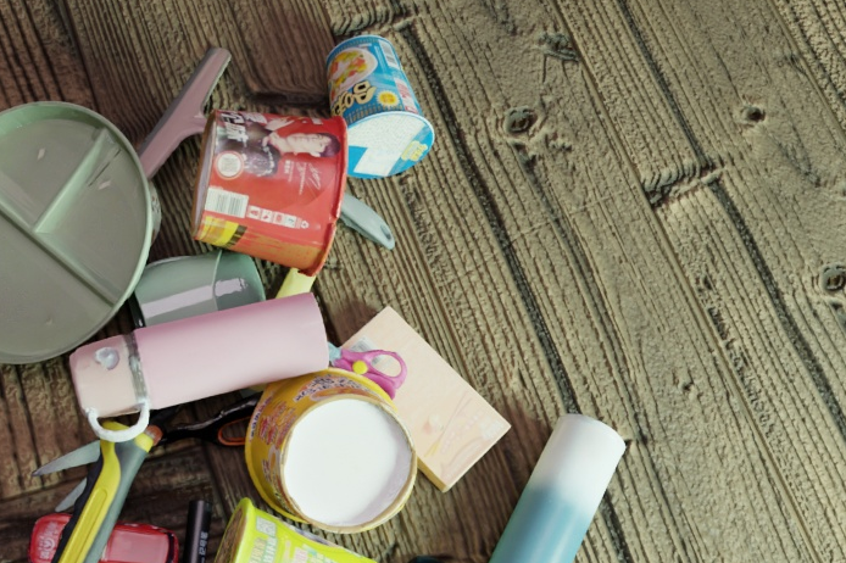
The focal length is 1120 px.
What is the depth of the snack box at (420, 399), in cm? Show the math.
Edges: (352, 334), (477, 460)
Actual span across the line of sight ≈ 15.9 cm
Span in pixels = sqrt((477 - 352)^2 + (460 - 334)^2) = 177 px
Distance from the camera = focal length * actual span / span in pixels = 1120 * 15.9 / 177 = 100.6 cm
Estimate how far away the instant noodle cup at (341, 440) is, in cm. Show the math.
Edges: (244, 452), (415, 452)
Actual span across the line of sight ≈ 13.8 cm
Span in pixels = 415 - 244 = 171 px
Distance from the camera = focal length * actual span / span in pixels = 1120 * 13.8 / 171 = 90.4 cm
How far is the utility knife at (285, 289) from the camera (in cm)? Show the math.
Edges: (301, 272), (244, 397)
Actual span across the line of sight ≈ 12.4 cm
Span in pixels = sqrt((301 - 244)^2 + (397 - 272)^2) = 137 px
Distance from the camera = focal length * actual span / span in pixels = 1120 * 12.4 / 137 = 101.4 cm
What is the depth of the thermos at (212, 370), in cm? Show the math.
Edges: (77, 401), (324, 328)
Actual span across the line of sight ≈ 20.3 cm
Span in pixels = sqrt((324 - 77)^2 + (401 - 328)^2) = 258 px
Distance from the camera = focal length * actual span / span in pixels = 1120 * 20.3 / 258 = 88.1 cm
